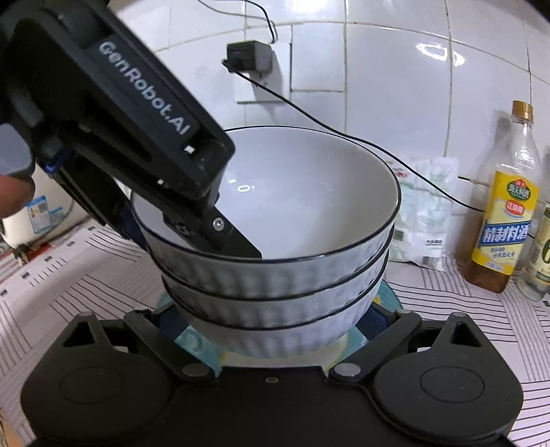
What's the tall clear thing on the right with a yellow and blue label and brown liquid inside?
a bottle
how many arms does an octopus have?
eight
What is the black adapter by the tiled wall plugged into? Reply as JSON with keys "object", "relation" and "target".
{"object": "black adapter", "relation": "plugged into", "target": "white wall outlet"}
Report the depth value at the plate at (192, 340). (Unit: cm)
Somewhere near 18.0 centimetres.
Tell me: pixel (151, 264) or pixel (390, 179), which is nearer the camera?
Pixel (390, 179).
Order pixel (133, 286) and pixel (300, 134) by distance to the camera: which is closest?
Pixel (300, 134) is nearer the lens.
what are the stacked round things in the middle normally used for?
holding food or soup
